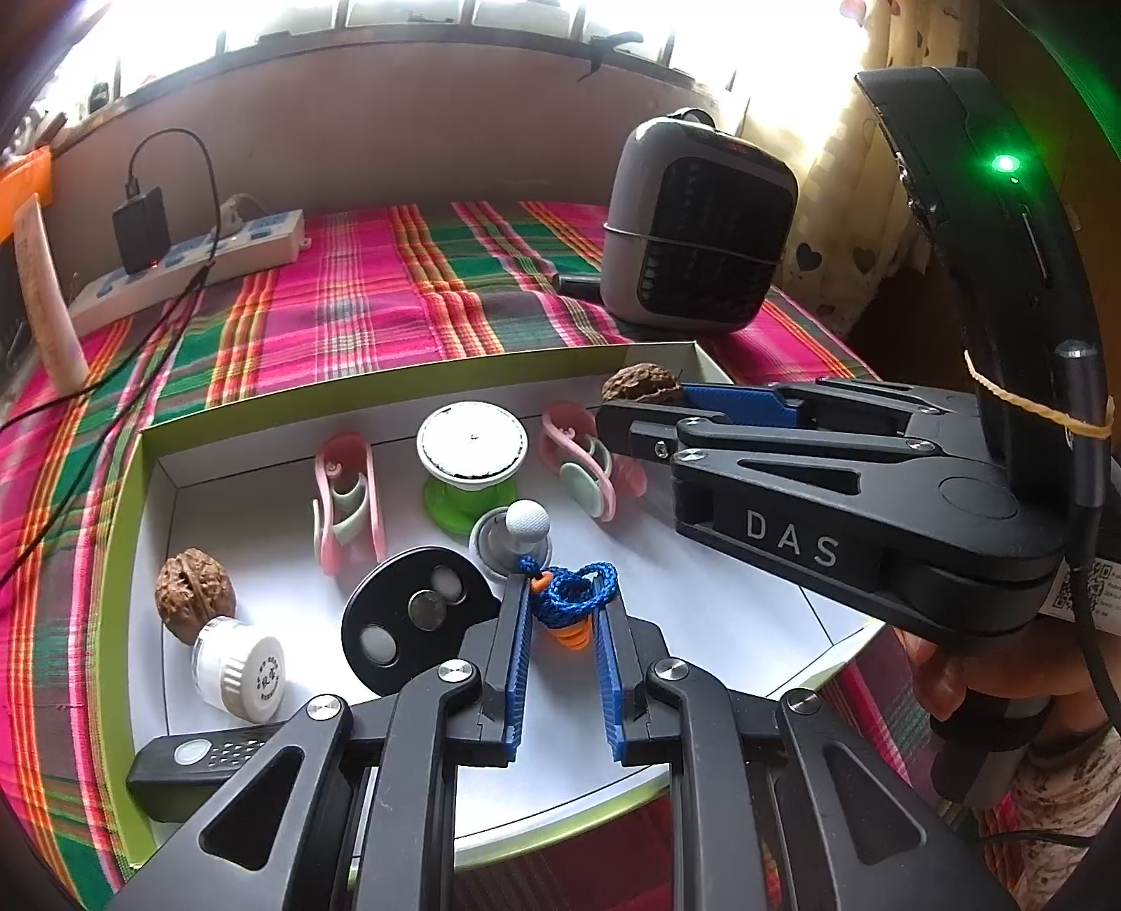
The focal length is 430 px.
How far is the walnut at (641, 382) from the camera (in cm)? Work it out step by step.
True span ≈ 2.8 cm
Opposite edges: (606, 381), (679, 384)
Apparent span = √((679 − 606)² + (384 − 381)²) = 73 px
Depth = focal length × true span / apparent span = 430 × 2.8 / 73 = 16.5 cm
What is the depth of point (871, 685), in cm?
13.1
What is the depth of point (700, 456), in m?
0.090
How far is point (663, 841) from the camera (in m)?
0.091
